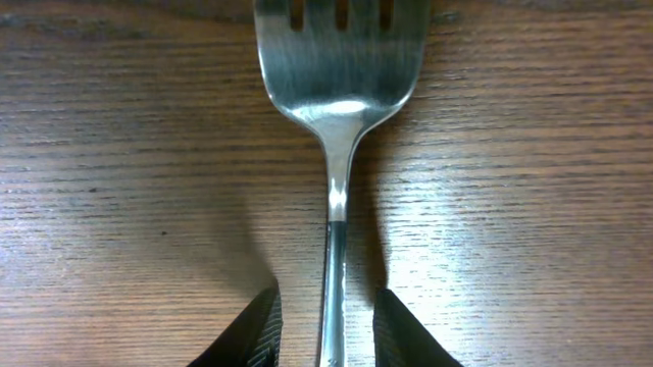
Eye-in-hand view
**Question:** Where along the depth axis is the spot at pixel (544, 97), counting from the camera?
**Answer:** 69 mm

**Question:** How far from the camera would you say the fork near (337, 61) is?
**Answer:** 55 mm

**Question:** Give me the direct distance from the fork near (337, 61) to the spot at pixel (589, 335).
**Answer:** 122 mm

